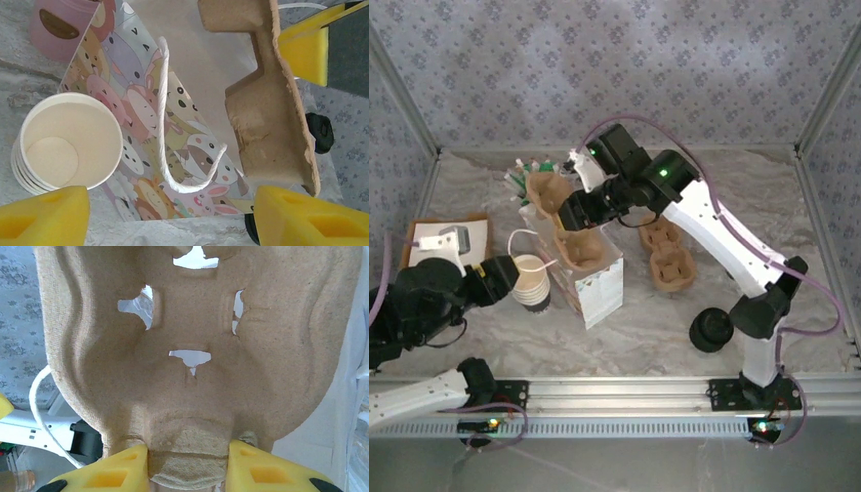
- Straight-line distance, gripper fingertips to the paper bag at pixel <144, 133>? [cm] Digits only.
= 17.2
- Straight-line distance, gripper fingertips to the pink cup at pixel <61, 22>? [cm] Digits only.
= 33.4
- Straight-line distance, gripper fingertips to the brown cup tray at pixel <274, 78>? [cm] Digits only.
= 10.1
